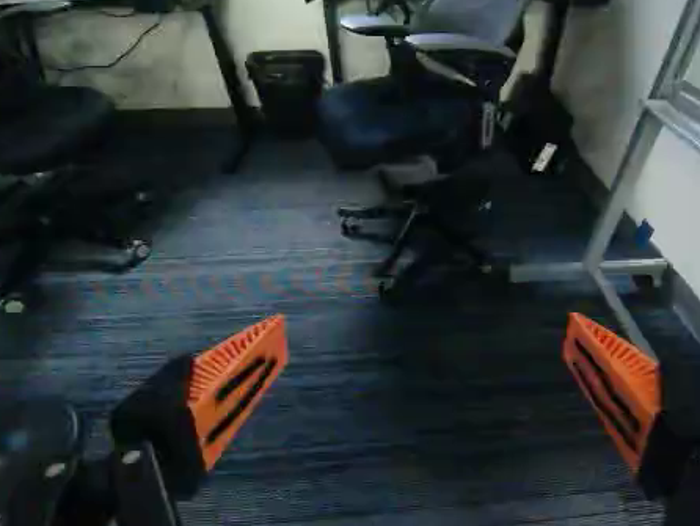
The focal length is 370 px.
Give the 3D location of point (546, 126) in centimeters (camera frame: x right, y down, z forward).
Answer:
(94.3, -65.9, 163.9)

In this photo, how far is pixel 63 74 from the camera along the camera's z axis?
2223 millimetres

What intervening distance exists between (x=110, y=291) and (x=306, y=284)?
65.6 cm

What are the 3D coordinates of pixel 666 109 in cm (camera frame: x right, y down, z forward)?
(67.7, -33.1, 68.2)

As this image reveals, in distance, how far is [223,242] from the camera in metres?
1.561

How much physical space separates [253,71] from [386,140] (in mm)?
1289

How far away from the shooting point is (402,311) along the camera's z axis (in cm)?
121.6

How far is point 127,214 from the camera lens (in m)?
1.736

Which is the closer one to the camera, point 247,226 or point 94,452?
point 94,452

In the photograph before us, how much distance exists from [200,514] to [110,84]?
2252mm

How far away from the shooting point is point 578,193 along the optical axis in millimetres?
1543

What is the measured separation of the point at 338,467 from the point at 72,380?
0.793m

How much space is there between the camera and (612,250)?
4.129ft

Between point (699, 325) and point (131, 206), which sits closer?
point (699, 325)

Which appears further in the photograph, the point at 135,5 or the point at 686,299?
the point at 135,5

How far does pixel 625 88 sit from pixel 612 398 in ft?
5.486

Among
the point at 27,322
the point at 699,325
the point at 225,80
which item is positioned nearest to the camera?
the point at 699,325

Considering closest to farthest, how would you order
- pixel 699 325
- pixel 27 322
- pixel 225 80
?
1. pixel 699 325
2. pixel 27 322
3. pixel 225 80

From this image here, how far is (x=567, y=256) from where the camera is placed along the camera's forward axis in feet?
4.244

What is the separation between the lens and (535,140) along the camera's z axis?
1.677 m

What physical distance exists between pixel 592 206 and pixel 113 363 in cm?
181.1

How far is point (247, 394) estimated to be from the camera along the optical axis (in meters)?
0.169

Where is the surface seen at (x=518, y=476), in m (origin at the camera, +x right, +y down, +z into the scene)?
(0.392, 0.498, 0.848)
